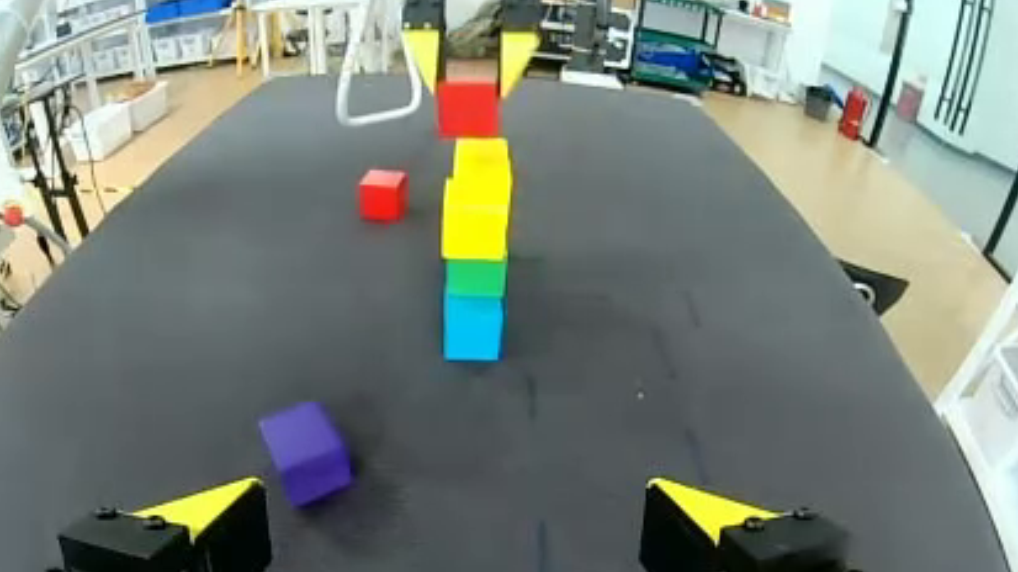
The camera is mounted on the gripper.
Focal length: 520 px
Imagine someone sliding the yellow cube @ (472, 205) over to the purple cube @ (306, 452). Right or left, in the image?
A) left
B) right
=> A
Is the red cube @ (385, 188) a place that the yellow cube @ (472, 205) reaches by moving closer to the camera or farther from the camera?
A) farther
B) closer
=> A
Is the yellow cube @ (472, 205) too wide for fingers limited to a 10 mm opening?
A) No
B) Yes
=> B
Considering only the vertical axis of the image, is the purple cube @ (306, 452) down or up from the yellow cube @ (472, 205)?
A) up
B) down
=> B
